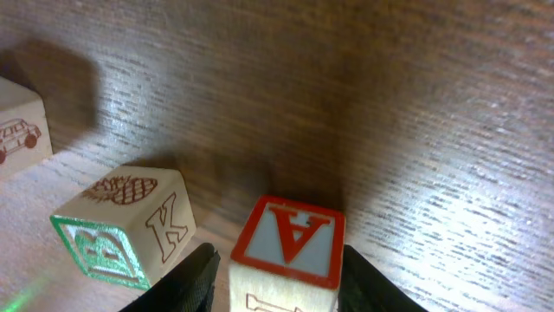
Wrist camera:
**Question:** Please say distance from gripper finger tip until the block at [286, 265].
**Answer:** 2.3 cm

